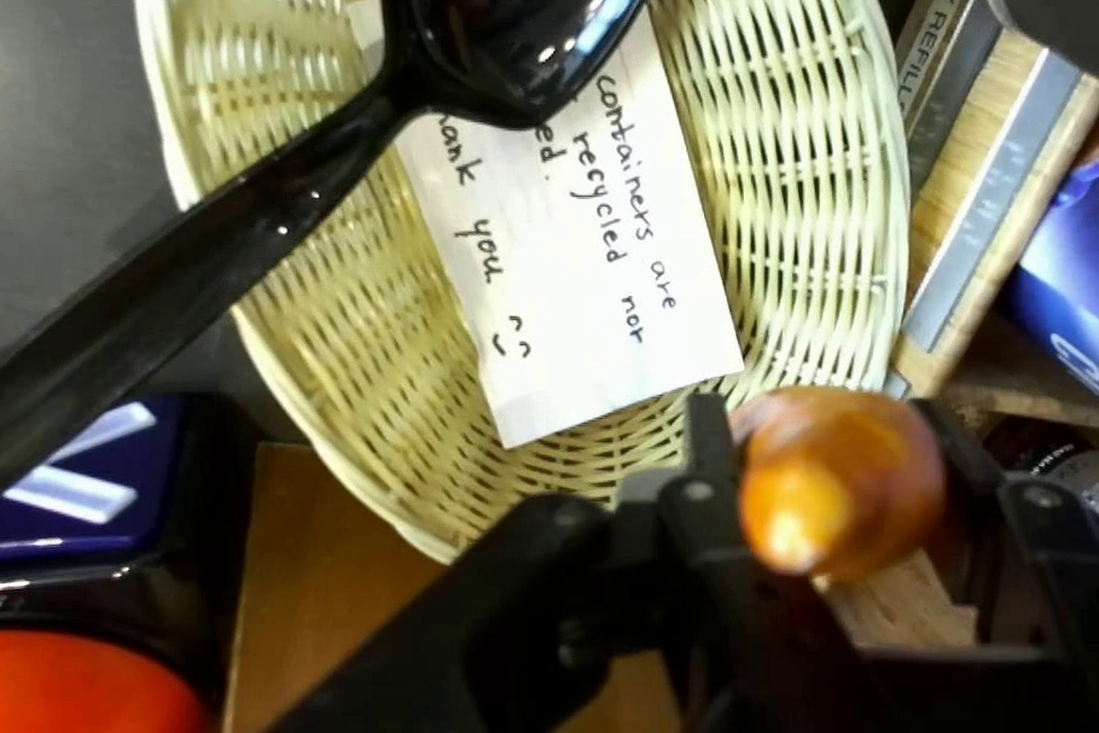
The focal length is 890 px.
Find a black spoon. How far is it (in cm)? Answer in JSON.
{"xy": [306, 181], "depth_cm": 19.6}
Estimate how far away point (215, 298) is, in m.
0.179
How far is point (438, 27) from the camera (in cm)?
21.9
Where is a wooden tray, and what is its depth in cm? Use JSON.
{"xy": [969, 152], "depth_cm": 24.8}
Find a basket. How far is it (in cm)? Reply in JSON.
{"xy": [813, 170], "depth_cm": 24.5}
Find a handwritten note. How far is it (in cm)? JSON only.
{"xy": [612, 364], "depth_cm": 27.5}
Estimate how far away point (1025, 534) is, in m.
0.119
